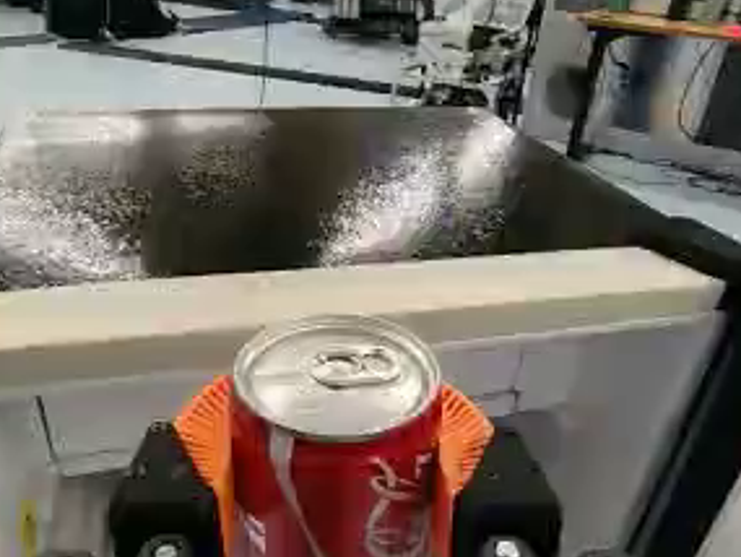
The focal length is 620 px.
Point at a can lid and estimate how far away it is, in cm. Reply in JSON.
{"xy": [336, 376], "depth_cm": 16.0}
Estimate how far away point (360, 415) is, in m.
0.150
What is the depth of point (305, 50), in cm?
562.1
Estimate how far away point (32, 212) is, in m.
0.383
